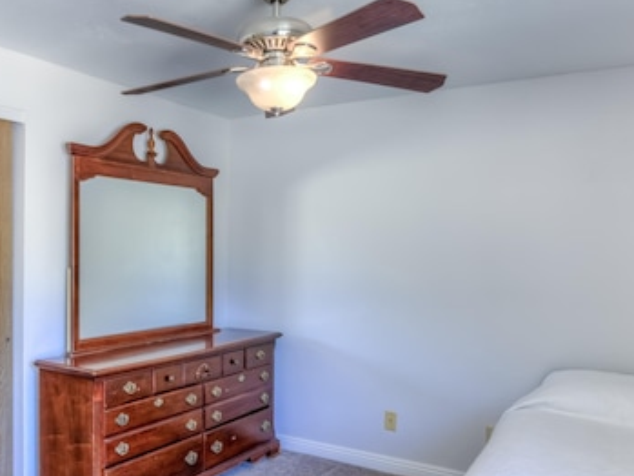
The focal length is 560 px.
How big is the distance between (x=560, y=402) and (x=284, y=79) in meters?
1.78

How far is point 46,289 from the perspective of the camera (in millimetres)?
2835

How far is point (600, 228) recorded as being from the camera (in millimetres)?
2929

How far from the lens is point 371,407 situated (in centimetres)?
348

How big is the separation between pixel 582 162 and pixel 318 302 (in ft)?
5.67

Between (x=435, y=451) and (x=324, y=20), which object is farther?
(x=435, y=451)

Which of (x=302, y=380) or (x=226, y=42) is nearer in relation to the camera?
(x=226, y=42)

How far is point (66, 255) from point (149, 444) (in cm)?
108

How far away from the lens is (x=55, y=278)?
2884 mm

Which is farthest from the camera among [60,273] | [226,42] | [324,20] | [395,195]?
[395,195]

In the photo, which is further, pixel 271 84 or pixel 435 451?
pixel 435 451

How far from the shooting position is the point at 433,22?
236cm

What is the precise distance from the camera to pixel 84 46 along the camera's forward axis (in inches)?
103

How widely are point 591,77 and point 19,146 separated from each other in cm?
292

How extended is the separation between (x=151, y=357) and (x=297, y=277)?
1.23 meters

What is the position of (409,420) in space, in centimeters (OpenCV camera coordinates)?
(55, 109, 335)

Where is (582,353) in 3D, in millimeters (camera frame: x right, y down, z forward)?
(1359, 598, 2941)

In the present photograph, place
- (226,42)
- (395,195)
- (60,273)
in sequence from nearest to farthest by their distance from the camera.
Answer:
(226,42) < (60,273) < (395,195)

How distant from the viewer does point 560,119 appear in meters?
3.04

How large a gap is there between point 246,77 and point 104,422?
171 centimetres

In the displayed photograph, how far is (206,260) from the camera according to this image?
376cm

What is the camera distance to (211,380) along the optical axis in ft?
10.3

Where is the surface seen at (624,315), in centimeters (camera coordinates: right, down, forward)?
(152, 39, 286)
